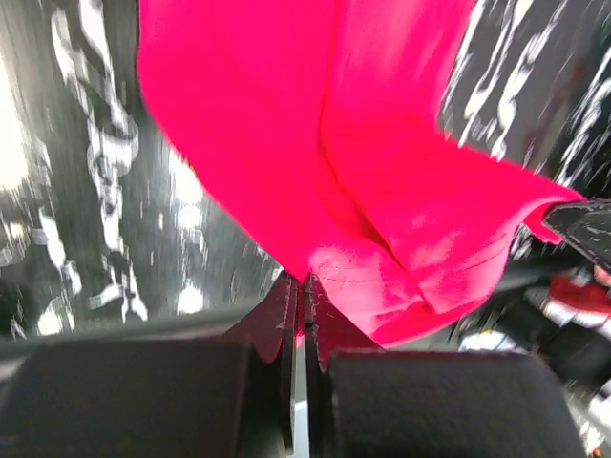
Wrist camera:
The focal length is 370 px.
Q: Estimate depth: point <240, 71>. A rough figure will do. Tell me briefly.
A: In camera coordinates, point <240, 71> has a depth of 22 cm.
Q: Farther one, point <7, 342> or point <48, 194>? Tell me briefly.
A: Seen from the camera, of point <7, 342> and point <48, 194> the further one is point <7, 342>.
Q: Depth of point <586, 143> from the viewer? A rough figure will do. Tell me briefly.
A: Point <586, 143> sits 42 cm from the camera.
Q: Identify whichever of point <297, 72> and point <582, 139> lies farther from the camera. Tell me briefly.
A: Comparing point <297, 72> with point <582, 139>, the object at greater depth is point <582, 139>.
Q: distance camera point <305, 44>
A rough figure will do. Tell me briefly.
A: The distance from the camera to point <305, 44> is 23 cm.
